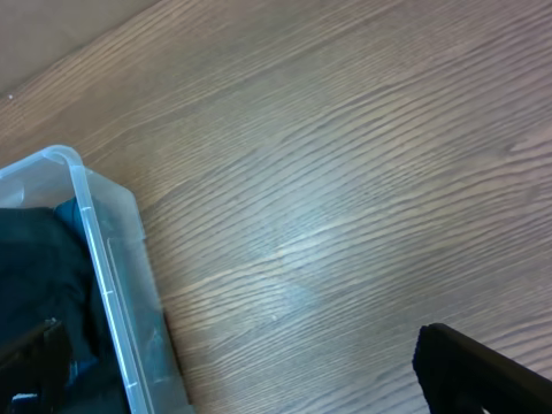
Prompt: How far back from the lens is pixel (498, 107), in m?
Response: Roughly 0.420 m.

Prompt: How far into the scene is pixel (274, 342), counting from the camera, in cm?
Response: Around 42.4 cm.

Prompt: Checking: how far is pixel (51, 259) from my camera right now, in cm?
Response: Maybe 36.2 cm.

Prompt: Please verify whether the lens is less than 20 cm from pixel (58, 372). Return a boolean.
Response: True

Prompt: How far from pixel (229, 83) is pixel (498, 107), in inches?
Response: It's about 12.0 in.

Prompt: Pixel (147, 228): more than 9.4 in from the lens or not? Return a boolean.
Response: True

